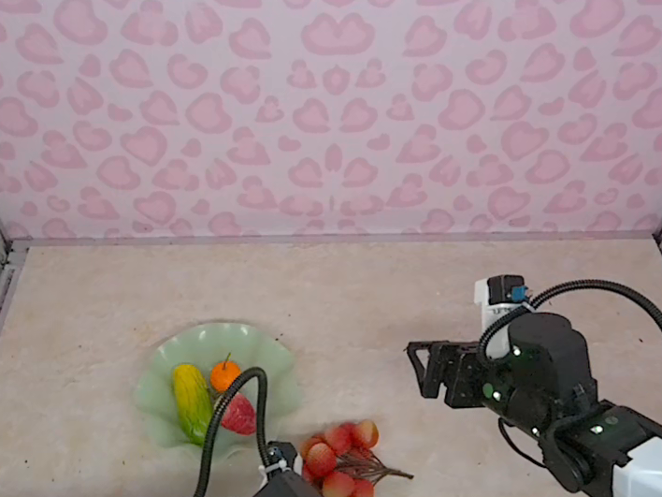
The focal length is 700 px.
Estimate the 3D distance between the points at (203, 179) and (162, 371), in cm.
34.5
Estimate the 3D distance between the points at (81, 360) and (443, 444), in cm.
56.0
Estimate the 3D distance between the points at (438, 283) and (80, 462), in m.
0.628
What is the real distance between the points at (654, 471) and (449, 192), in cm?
71.9
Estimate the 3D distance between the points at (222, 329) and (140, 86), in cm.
38.1
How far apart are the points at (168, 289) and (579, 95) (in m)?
0.716
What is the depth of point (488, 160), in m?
1.150
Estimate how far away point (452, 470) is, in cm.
96.2
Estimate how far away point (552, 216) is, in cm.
123.8
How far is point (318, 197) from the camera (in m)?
1.204
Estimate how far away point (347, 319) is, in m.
1.130
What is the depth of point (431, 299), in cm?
114.9
